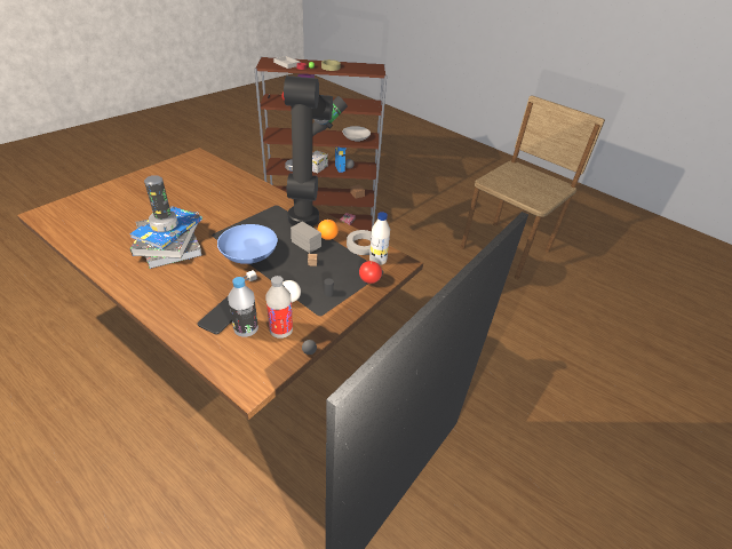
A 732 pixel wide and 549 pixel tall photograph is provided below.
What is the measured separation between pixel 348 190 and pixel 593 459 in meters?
1.946

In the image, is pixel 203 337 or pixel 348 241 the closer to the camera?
pixel 203 337

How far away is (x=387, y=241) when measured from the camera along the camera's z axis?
150.7 centimetres

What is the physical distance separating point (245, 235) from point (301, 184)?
0.854 ft

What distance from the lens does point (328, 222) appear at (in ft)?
5.287

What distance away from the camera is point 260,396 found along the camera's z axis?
3.749ft

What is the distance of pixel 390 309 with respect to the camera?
95.33 inches

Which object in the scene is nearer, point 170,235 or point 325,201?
point 170,235

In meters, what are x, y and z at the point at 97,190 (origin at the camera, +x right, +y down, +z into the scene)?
(-1.043, -0.327, 1.799)

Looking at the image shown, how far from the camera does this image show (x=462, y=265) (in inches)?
107.65

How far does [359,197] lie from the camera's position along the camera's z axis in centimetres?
285.6

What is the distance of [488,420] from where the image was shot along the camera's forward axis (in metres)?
1.954

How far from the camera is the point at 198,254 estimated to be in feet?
5.023

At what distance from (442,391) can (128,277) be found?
3.375 feet

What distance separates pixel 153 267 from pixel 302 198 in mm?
538

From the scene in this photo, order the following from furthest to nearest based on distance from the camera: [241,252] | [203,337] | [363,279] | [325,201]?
[325,201]
[241,252]
[363,279]
[203,337]

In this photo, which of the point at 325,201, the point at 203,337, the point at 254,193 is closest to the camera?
the point at 203,337

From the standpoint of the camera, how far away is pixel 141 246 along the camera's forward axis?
146.4cm

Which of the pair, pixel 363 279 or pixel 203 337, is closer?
pixel 203 337

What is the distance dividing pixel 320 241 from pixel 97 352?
1.259 meters

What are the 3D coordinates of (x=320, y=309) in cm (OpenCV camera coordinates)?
(-13.5, 10.4, 138.2)

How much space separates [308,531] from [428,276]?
147.9 cm

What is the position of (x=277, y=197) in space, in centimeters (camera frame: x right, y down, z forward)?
(-35.3, -30.7, 184.1)
